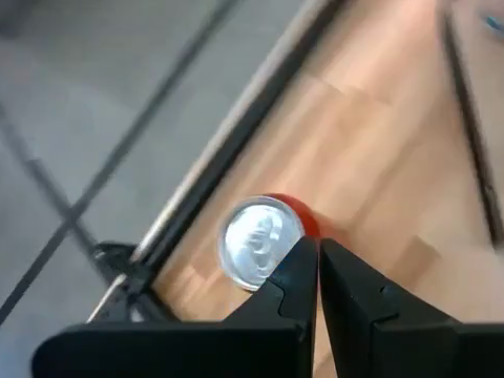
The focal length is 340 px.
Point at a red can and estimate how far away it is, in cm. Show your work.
Location: (257, 242)
Edge pixels: (223, 268), (300, 203)
Span in the image = sqrt((300 - 223)^2 + (268 - 203)^2) = 101 px
Physical span: about 6.0 cm
Distance = focal length * physical span / span in the image = 340 * 6.0 / 101 = 20.2 cm
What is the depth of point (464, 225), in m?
0.269
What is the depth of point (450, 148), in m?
0.284
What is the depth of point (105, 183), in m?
1.640
